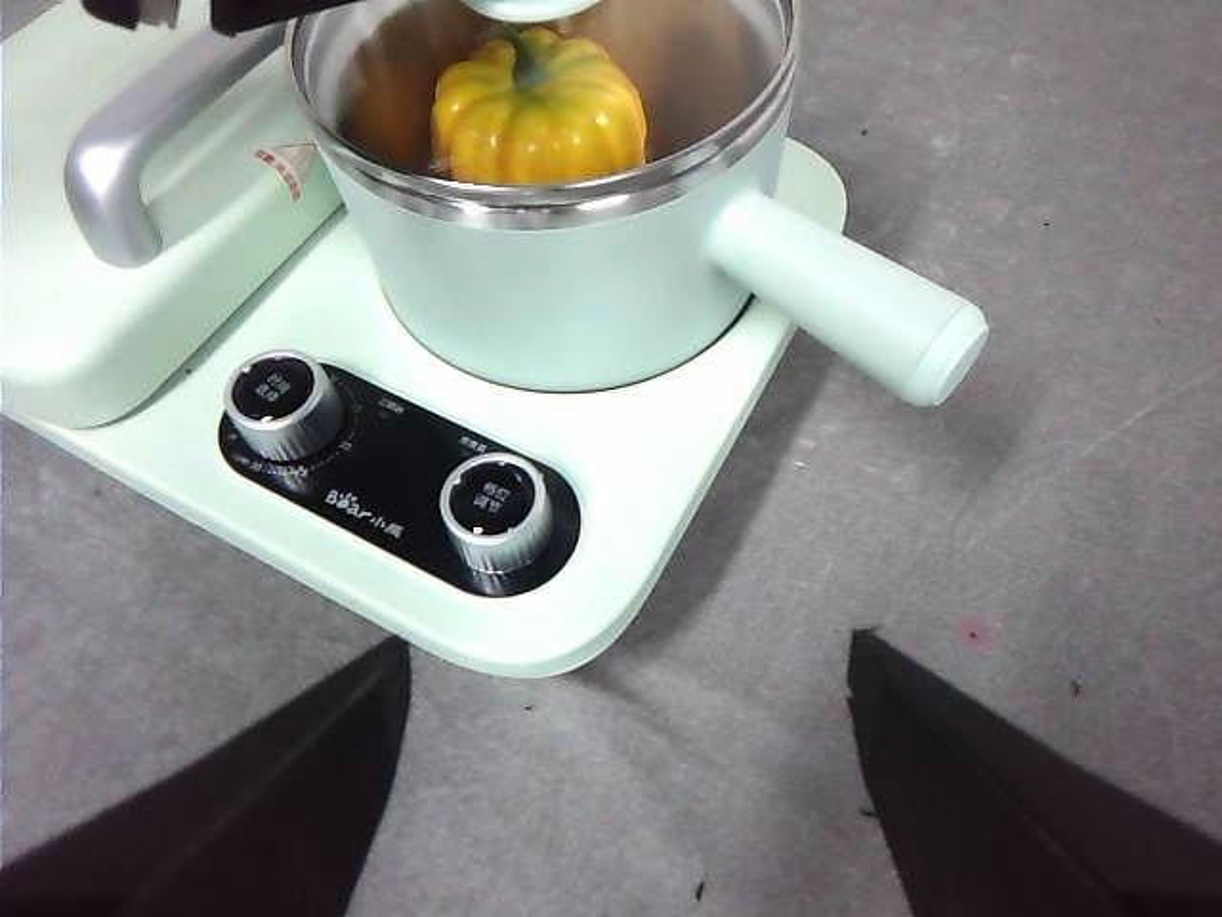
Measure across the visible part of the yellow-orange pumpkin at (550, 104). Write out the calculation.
Real span ≈ 7.7 cm
Edge pixels: (433, 111), (640, 100)
Apparent span = sqrt((640 - 433)^2 + (111 - 100)^2) = 207 px
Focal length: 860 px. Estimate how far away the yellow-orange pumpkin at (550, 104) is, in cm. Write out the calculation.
Depth = focal length * real span / apparent span = 860 * 7.7 / 207 = 32.0 cm
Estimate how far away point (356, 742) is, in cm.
10.2
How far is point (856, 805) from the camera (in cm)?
28.6
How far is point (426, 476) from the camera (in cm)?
28.9
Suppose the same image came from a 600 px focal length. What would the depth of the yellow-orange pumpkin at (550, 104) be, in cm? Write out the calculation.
Depth = focal length * real span / apparent span = 600 * 7.7 / 207 = 22.3 cm
